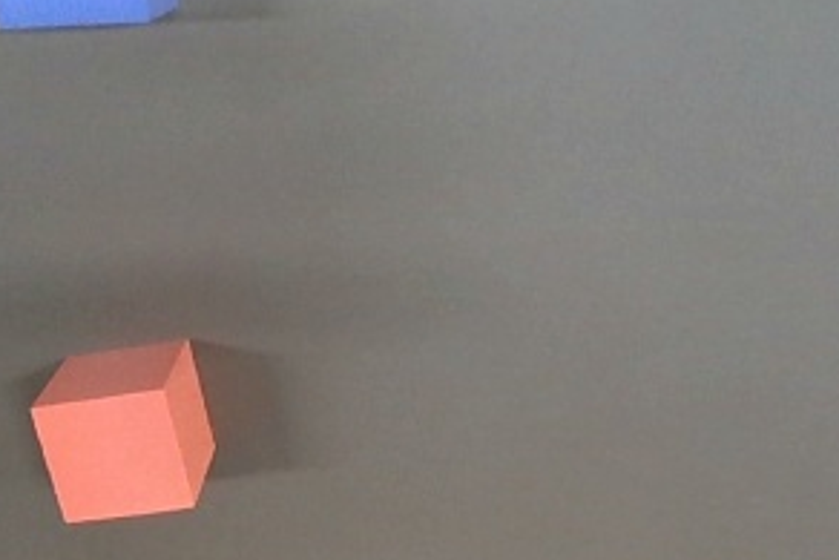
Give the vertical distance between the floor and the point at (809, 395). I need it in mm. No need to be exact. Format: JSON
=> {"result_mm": 0}
